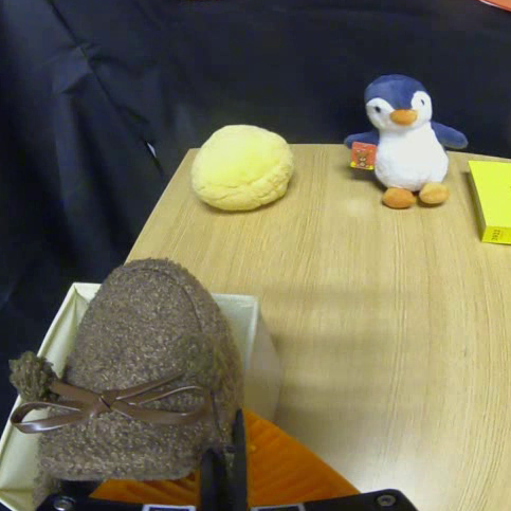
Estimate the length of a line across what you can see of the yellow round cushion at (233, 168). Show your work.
Real size ≈ 15.6 cm
Opposite edges: (192, 168), (293, 168)
Size in the image = 293 − 192 = 101 px
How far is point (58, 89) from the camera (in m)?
0.671
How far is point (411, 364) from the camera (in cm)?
33.8
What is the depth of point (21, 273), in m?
0.723
